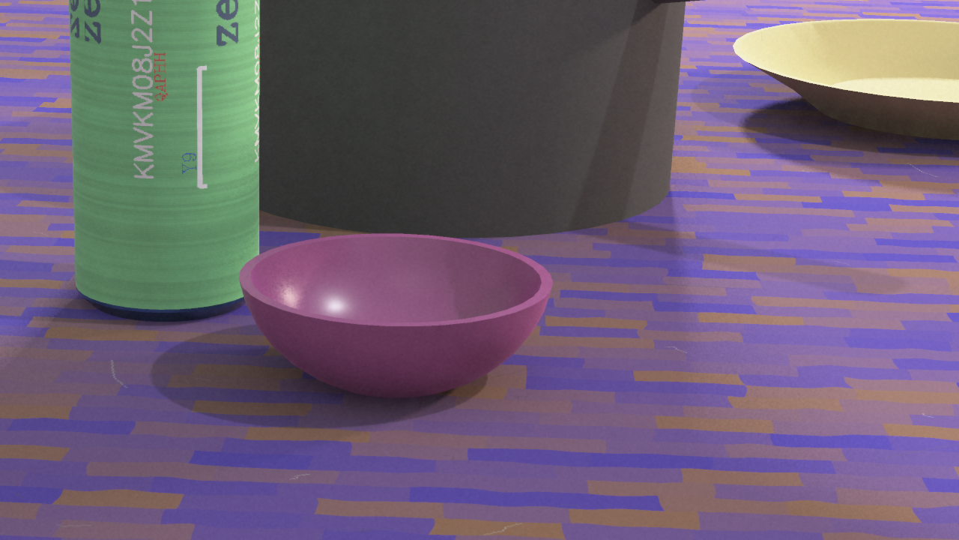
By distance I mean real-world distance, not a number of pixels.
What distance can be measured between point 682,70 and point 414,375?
18.27 inches

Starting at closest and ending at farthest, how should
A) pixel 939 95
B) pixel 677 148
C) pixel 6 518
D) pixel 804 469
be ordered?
1. pixel 6 518
2. pixel 804 469
3. pixel 677 148
4. pixel 939 95

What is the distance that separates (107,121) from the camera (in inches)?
23.50

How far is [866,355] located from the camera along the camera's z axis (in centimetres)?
60.6

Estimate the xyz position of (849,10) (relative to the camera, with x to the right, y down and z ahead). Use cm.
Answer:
(19.5, -13.7, 114.5)

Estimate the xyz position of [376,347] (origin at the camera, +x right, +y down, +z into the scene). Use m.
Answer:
(-0.025, 0.019, 0.535)

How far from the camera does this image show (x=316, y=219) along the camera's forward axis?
2.347 ft

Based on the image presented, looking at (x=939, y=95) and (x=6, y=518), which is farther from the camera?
(x=939, y=95)

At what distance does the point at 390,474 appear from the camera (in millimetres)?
512

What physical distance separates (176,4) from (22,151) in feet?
0.762

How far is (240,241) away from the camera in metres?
0.617

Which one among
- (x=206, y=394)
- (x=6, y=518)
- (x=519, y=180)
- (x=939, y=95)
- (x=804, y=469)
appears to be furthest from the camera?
(x=939, y=95)

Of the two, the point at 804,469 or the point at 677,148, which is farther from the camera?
the point at 677,148

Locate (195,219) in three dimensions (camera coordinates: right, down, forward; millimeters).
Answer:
(-79, -14, 604)

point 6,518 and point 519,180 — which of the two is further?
point 519,180

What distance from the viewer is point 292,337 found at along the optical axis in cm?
54.4

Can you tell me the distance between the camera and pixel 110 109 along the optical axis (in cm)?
59.5

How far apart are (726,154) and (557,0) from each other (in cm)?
16.1

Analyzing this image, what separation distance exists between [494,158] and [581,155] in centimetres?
3.1

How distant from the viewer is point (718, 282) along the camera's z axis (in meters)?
0.668

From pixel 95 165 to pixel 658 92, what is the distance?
215 mm

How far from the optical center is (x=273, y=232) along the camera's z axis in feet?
2.314

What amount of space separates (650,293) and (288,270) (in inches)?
4.79
